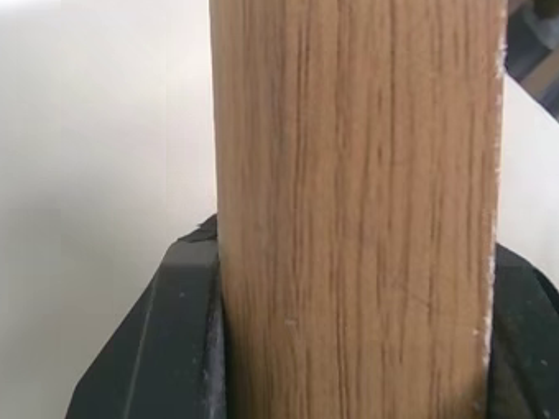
the spot at (364, 96) distance from lens - 6.6cm.
depth of the spot at (436, 115) - 6.7cm.
sensor-to-spot at (370, 401) distance - 6.9cm.
the spot at (270, 79)–the spot at (370, 401) distance - 3.5cm.
lens-to-spot at (270, 79) distance - 6.7cm.
the spot at (410, 56) depth - 6.6cm.
lens-to-spot at (33, 224) distance - 20.6cm.
sensor-to-spot at (351, 273) distance - 6.7cm.
